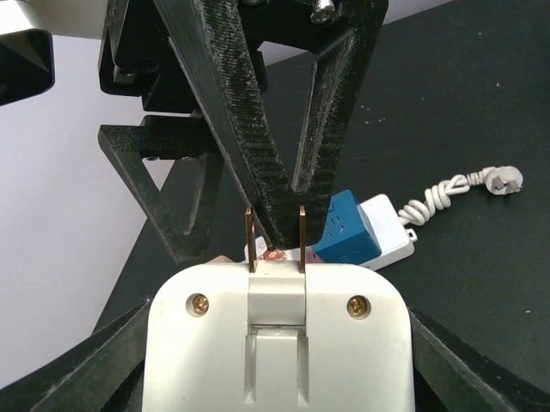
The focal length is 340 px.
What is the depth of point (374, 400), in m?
0.07
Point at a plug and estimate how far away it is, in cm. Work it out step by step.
Position in the image: (504, 179)
Opposite edges: (502, 166), (505, 194)
Apparent size = sqrt((505 - 502)**2 + (194 - 166)**2) = 28 px
True size ~ 3.1 cm
Distance from the camera = focal length * true size / apparent size = 340 * 3.1 / 28 = 37.6 cm
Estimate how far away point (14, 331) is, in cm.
54.5
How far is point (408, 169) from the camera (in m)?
0.45
